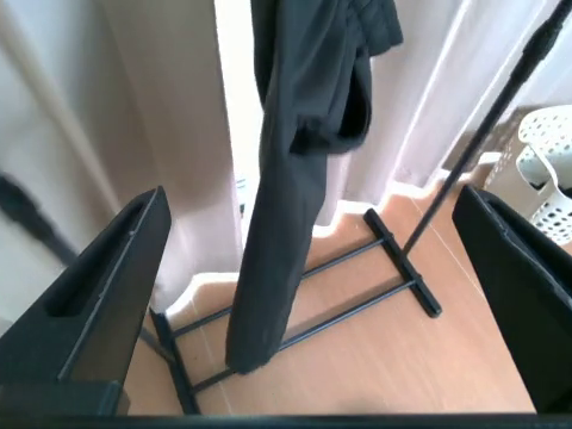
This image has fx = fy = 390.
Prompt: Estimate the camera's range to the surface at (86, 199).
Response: 70.0 centimetres

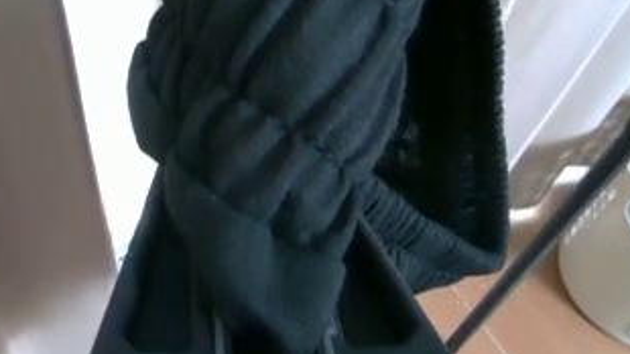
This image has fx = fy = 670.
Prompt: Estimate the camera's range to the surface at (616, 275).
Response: 122.6 centimetres

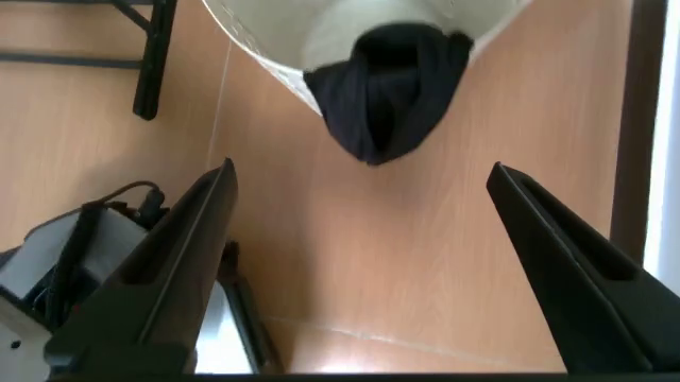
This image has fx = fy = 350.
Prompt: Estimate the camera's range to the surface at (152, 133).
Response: 79.6 centimetres

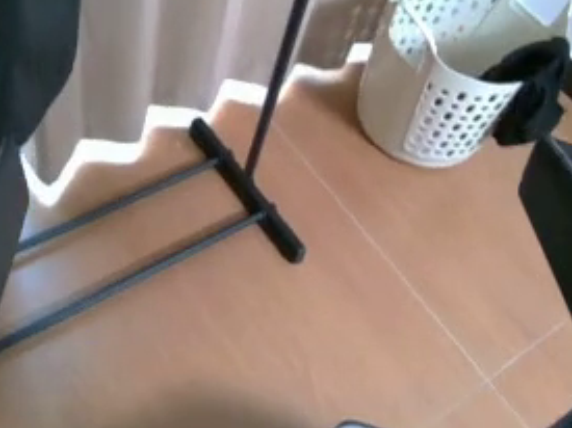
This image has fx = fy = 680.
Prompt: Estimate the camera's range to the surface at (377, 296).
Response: 139.4 centimetres

